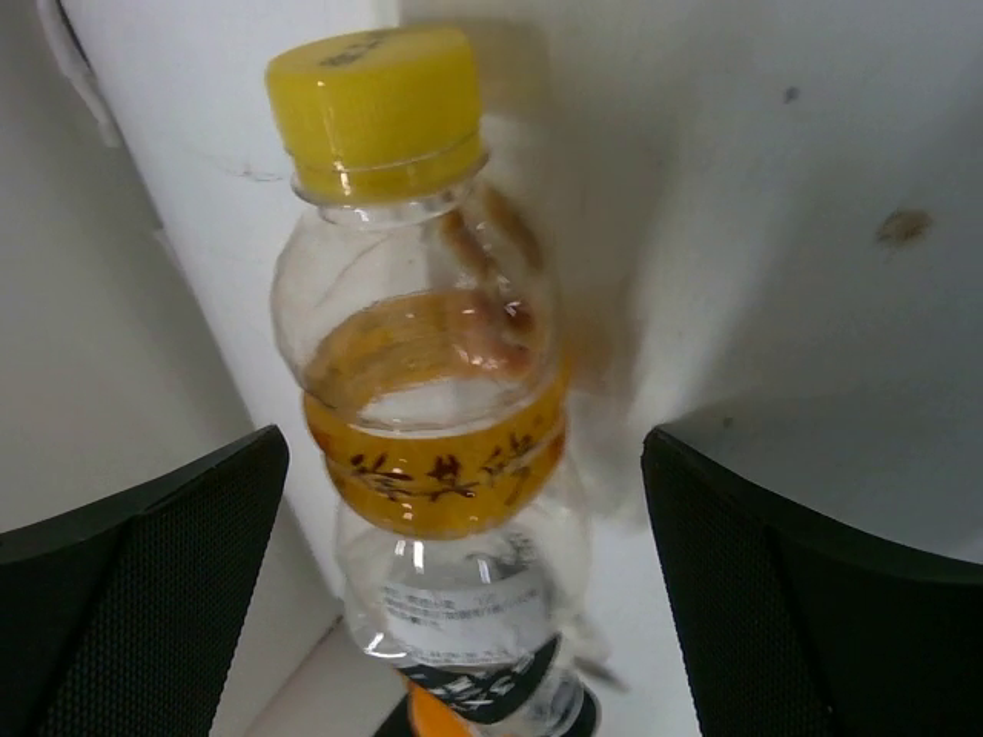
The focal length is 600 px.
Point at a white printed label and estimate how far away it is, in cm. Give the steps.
Pixel: (486, 625)
Endpoints: (388, 629), (547, 613)
Apparent size = √((547 - 388)² + (629 - 613)²) = 160 px
True size ≈ 3.7 cm
Distance from the camera = focal length · true size / apparent size = 600 · 3.7 / 160 = 13.9 cm
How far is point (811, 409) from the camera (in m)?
0.114
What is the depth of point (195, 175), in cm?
19.6
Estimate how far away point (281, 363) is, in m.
0.262
